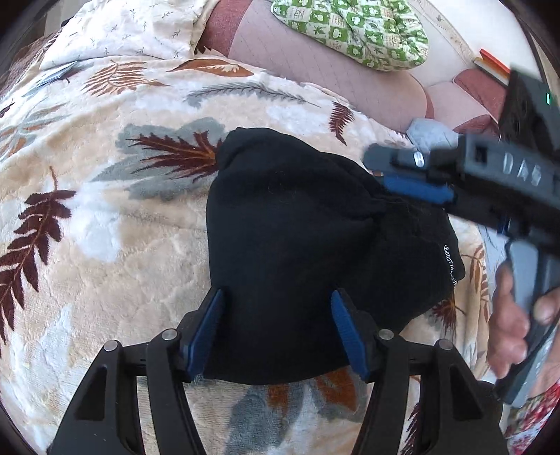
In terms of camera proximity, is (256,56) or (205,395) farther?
(256,56)

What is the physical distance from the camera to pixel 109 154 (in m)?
0.14

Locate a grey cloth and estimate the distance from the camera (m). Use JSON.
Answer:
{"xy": [430, 134], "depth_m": 0.455}

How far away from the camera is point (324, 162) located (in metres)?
0.14

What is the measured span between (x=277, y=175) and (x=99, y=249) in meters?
0.12

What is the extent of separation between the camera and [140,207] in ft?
0.39

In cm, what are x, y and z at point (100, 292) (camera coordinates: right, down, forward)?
(-10.2, 3.3, 8.8)

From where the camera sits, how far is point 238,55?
365 millimetres

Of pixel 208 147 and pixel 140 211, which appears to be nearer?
pixel 140 211

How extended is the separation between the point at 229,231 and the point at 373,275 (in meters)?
0.10

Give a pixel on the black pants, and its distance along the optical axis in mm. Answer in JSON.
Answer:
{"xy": [300, 245], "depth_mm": 120}

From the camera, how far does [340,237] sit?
129 millimetres

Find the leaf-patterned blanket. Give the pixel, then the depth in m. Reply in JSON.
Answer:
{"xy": [104, 209], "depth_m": 0.106}

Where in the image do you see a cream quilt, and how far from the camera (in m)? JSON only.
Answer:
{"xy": [157, 239], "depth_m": 0.120}

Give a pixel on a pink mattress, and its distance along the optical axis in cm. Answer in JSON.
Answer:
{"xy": [315, 73], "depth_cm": 41.8}

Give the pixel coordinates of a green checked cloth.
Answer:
(360, 31)

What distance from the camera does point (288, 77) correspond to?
16.68 inches

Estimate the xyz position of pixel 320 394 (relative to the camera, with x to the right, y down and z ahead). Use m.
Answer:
(0.027, 0.104, 0.111)

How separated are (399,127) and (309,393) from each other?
0.71m

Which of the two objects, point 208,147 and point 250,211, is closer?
point 250,211

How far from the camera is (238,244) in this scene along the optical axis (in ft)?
0.40

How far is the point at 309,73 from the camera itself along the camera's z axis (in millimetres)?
418

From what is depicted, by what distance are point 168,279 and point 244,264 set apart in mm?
47
